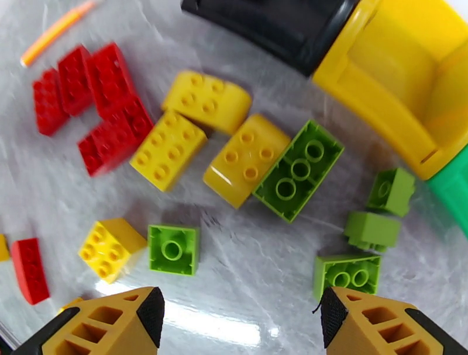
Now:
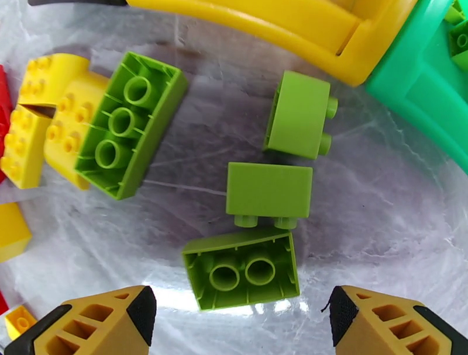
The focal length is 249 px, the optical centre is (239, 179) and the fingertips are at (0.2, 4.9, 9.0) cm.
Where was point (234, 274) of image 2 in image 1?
[346, 278]
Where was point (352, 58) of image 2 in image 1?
[428, 166]
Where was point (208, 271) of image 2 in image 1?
[330, 277]
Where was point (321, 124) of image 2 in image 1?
[408, 199]
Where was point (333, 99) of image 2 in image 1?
[414, 186]
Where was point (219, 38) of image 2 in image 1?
[352, 125]
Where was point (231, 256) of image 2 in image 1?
[347, 267]
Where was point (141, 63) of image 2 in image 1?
[318, 132]
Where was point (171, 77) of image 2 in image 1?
[340, 151]
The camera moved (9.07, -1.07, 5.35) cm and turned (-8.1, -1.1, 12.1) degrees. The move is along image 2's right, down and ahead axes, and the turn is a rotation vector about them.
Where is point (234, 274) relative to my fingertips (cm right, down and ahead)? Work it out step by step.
In image 1: (346, 278)
Lens distortion: too large to triangulate
Estimated depth ~ 10.7 cm
Right of the camera ~ -0.3 cm
Down from the camera ~ 4.3 cm
Offset = (right, down, depth) - fingertips = (-0.3, 4.3, 10.7) - (0.2, 4.9, 9.0) = (-0.5, -0.6, 1.7) cm
Between the fingers? no
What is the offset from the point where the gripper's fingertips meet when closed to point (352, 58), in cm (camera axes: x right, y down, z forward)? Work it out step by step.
In image 1: (428, 166)
Lens distortion: too large to triangulate
Estimated depth ~ 8.0 cm
Right of the camera ~ 4.4 cm
Down from the camera ~ -4.7 cm
Offset = (right, down, depth) - fingertips = (4.4, -4.7, 8.0) - (0.2, 4.9, 9.0) = (4.2, -9.6, -1.0) cm
Between the fingers? no
